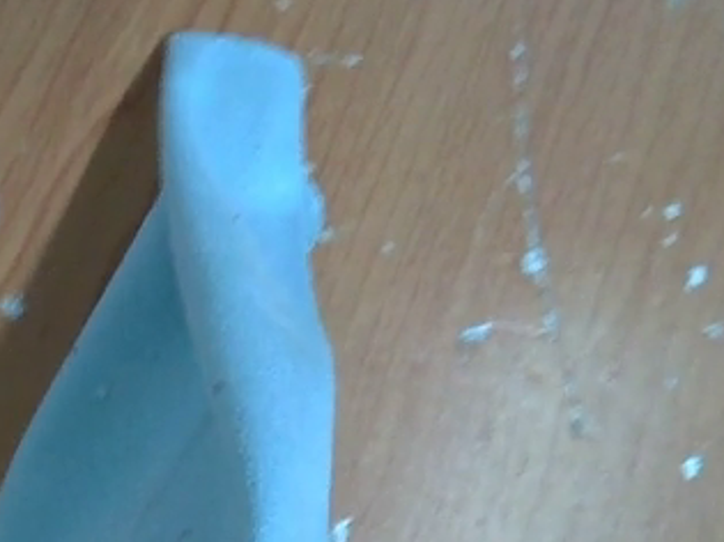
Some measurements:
> Find the depth of the spot at pixel (421,274). (Unit: metres)
0.181
> How much distance separates the camera from the spot at pixel (458,184)? (Unit: metres)
0.189
> The spot at pixel (86,345) — depth? (Unit: metres)
0.150
> Which is nearer in depth, the spot at pixel (430,242) or the spot at pixel (686,125)?
spot at pixel (430,242)
> In this picture, how far from the camera is the spot at pixel (520,74)? (Unit: metres)
0.202
> Work out how far the spot at pixel (711,157) is from the camera's viewpoint. (Unit: metres)
0.218
> Checking: how far is the spot at pixel (421,274) from the spot at pixel (711,157)? (Unit: metres)
0.080
